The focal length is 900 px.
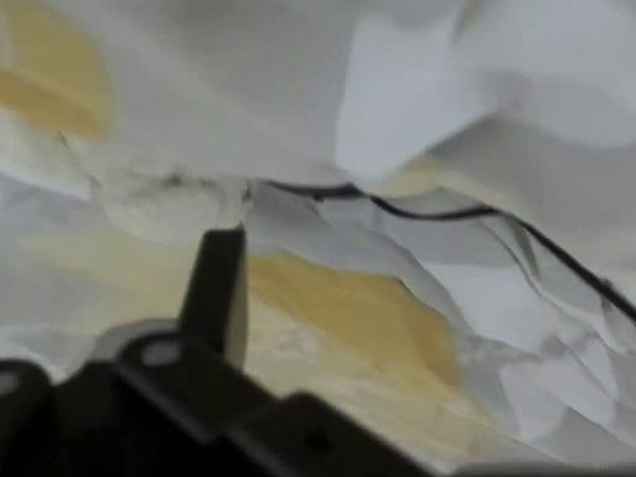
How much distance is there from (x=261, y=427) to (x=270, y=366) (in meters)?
0.718

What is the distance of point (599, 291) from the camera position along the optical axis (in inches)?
21.88

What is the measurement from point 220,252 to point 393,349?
0.576m

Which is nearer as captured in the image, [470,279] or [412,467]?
[412,467]

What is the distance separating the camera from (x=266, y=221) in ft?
1.960

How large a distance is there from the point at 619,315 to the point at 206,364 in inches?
19.80

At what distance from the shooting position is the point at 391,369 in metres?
0.743

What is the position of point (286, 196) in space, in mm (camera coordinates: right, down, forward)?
(-20, -27, 566)

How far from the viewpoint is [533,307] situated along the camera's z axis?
59.9cm

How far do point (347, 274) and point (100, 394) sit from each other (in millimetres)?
516

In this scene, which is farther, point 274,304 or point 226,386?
point 274,304

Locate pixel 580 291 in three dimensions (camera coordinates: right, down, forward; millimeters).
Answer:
(163, 33, 566)

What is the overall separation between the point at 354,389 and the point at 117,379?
2.289ft

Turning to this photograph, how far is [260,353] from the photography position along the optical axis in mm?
788

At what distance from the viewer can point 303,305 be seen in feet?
2.254

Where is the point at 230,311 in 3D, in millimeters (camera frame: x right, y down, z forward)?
(-13, 10, 130)

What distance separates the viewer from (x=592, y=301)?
570 mm

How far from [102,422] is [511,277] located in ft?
1.596

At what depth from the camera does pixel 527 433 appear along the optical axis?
0.778 meters

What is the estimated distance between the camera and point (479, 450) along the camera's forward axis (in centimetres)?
84.2
